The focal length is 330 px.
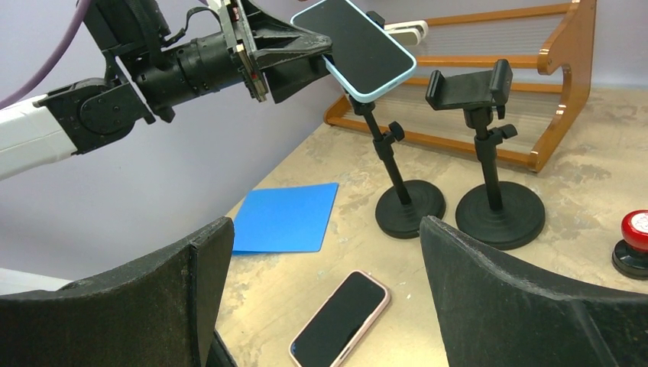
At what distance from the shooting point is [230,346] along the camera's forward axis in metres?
0.514

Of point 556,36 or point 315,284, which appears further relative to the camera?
point 315,284

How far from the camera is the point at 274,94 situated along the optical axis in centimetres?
37.4

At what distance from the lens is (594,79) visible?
22.23 inches

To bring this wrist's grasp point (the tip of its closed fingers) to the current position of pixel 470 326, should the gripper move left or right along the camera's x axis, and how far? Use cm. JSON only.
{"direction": "right", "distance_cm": 4.3}

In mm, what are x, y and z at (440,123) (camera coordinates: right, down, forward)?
(217, -129, 654)

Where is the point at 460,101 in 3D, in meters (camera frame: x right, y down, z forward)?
(0.126, -0.085, 0.321)

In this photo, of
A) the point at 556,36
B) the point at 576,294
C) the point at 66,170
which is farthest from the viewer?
the point at 66,170

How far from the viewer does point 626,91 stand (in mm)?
510

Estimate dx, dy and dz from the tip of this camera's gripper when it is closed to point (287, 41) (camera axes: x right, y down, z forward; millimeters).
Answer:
(-41, -163, 182)

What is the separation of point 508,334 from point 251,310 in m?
0.526

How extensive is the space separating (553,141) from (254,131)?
0.583 m

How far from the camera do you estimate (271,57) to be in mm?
319

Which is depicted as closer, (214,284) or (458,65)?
(214,284)

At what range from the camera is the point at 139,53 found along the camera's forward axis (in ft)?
1.004

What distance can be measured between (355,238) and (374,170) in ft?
0.521

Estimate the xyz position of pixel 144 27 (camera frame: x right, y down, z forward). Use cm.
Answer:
(-16.6, -14.4, 29.2)

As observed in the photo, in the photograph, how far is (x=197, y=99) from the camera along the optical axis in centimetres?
67.2

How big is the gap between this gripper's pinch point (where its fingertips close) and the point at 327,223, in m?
0.456

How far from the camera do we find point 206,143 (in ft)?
2.339

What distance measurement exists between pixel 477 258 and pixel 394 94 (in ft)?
2.450

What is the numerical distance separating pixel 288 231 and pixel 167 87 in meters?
0.364

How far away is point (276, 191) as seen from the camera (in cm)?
73.1

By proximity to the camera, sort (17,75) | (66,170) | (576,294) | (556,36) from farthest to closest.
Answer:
(66,170) > (17,75) > (556,36) > (576,294)

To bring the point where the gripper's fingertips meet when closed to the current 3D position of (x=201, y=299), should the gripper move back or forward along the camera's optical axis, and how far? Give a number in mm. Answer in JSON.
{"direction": "back", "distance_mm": 39}

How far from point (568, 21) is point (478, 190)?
0.780 ft

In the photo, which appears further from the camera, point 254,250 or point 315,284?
point 254,250
